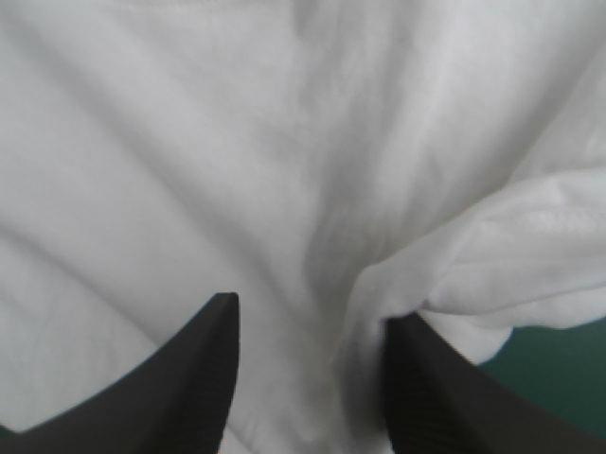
[request] What distance is the surface at (444, 380) from the camera at?
[reply] 80 mm
[request] Judge whether the surface at (23, 408) lies more than 80 mm away from the camera. True or false?
[reply] true
[request] Estimate the distance from the camera to the surface at (390, 78).
[reply] 127 mm
[request] Determine whether the surface at (434, 90) is located at a distance greater than 57 mm from the camera. True or false?
[reply] true
[request] camera-to-surface at (337, 272) minus camera-to-surface at (474, 21)?
[reply] 26 mm
